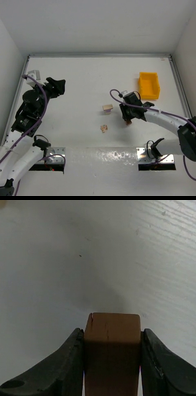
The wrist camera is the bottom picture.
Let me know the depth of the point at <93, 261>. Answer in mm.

~171 mm

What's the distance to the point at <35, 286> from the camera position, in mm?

~181 mm

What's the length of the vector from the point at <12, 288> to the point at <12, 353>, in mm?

~52 mm

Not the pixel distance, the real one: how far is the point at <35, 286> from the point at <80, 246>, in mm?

~42 mm

